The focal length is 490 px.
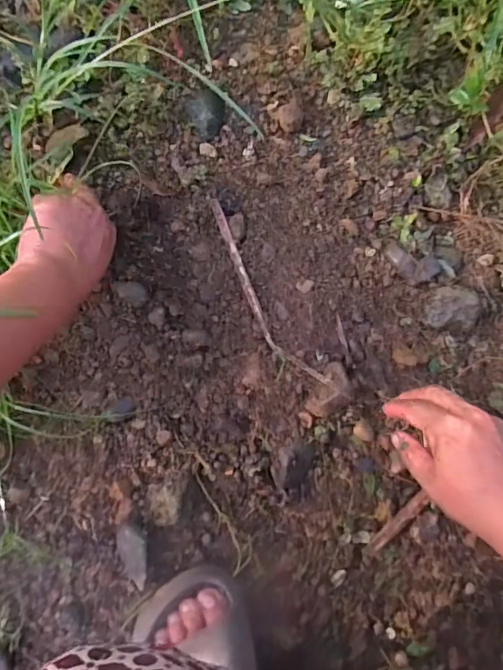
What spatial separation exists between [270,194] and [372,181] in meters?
0.117

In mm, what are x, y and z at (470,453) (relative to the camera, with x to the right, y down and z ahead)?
(151, 82, 338)

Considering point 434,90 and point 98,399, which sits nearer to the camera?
point 98,399

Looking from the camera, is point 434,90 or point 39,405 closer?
point 39,405

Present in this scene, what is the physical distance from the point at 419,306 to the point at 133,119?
369mm

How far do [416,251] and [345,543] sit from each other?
31.7 centimetres

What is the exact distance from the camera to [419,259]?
0.521 metres

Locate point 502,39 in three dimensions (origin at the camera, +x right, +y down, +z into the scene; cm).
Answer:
(28.6, -33.7, 55.6)

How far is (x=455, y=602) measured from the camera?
1.662ft

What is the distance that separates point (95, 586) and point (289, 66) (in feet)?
1.939

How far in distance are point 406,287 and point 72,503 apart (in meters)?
0.411

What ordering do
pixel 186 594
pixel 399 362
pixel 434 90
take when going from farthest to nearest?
1. pixel 434 90
2. pixel 399 362
3. pixel 186 594

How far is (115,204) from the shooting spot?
510mm

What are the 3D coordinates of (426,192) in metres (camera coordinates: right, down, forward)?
(0.196, -0.159, 0.544)

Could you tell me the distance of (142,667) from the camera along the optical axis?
0.577 feet

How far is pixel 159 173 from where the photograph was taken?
0.528m

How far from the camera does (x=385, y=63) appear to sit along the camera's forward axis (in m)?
0.540

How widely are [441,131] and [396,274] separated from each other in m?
0.182

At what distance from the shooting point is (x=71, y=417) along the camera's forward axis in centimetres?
48.5

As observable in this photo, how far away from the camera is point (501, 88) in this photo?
543 mm

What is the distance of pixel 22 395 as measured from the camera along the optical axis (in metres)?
0.495

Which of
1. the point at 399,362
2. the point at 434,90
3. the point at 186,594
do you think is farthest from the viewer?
the point at 434,90
